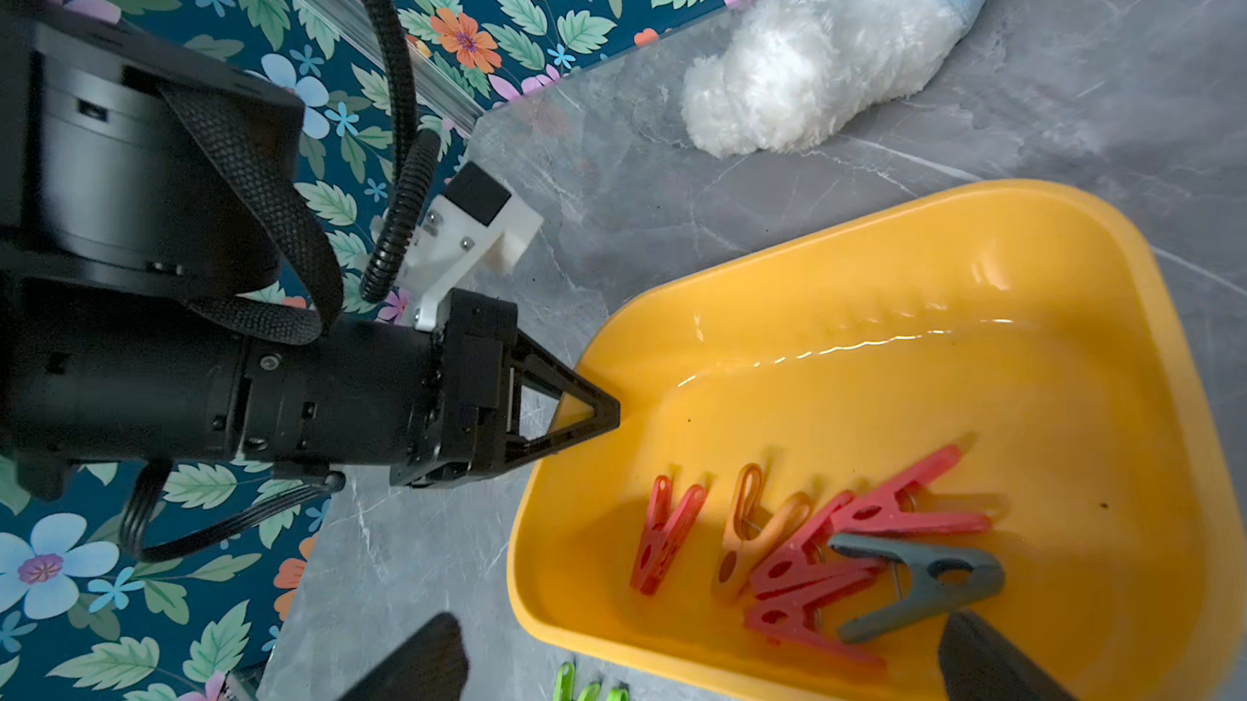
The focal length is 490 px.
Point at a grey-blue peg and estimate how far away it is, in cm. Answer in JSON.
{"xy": [923, 578], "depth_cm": 20.8}
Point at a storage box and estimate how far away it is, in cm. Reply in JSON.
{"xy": [914, 405], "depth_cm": 24.4}
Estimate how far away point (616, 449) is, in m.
0.30
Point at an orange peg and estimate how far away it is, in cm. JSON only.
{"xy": [749, 531], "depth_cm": 26.8}
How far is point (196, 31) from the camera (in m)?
0.53
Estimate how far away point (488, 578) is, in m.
0.39
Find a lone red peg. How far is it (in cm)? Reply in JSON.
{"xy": [662, 540], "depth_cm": 28.4}
